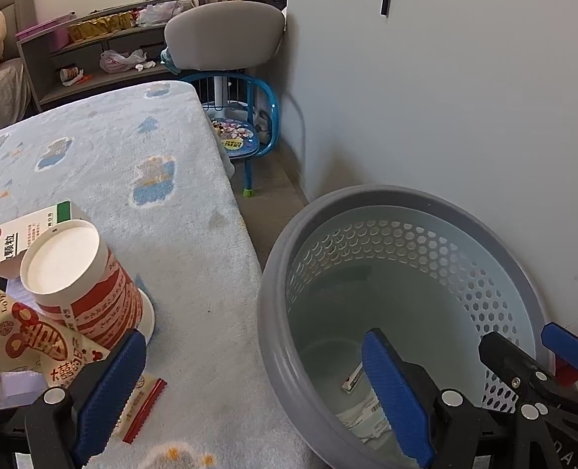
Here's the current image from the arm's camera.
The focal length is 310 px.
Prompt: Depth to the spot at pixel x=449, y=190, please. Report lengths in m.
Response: 0.409 m

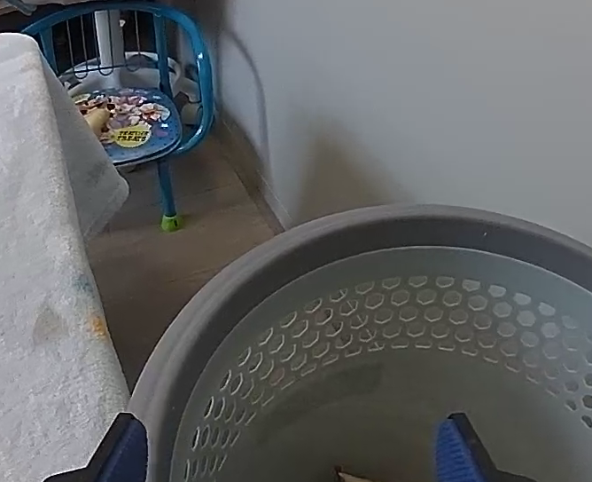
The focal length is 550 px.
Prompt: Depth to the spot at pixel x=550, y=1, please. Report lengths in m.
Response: 0.317 m

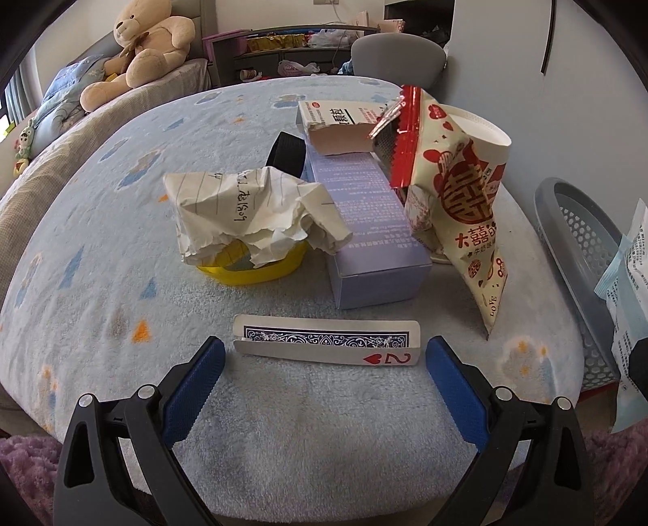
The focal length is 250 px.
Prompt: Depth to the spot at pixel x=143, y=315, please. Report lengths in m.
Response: 0.122 m

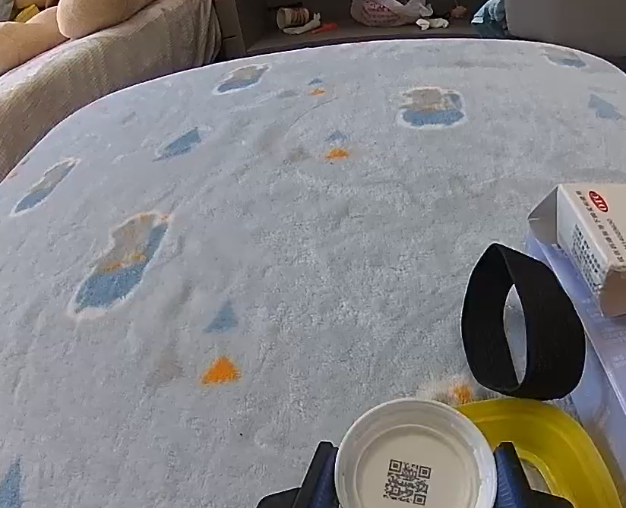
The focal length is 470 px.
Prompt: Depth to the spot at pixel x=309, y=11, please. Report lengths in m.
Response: 1.363 m

